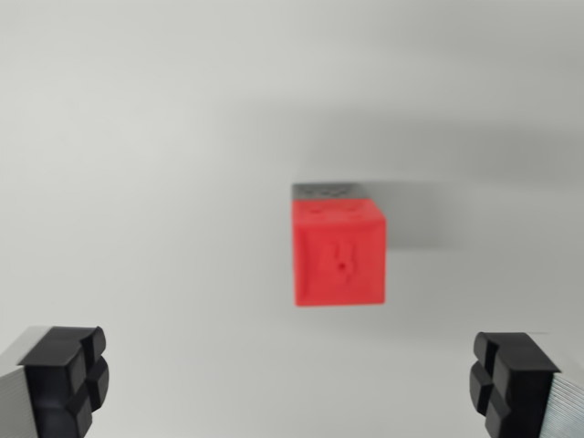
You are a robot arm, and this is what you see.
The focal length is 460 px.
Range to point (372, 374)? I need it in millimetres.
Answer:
around 402 millimetres
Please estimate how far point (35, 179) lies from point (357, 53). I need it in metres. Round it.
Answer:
around 0.26 metres
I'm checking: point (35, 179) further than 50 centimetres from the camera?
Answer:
no
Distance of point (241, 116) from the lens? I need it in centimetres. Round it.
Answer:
around 35 centimetres
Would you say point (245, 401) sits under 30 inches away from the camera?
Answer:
yes
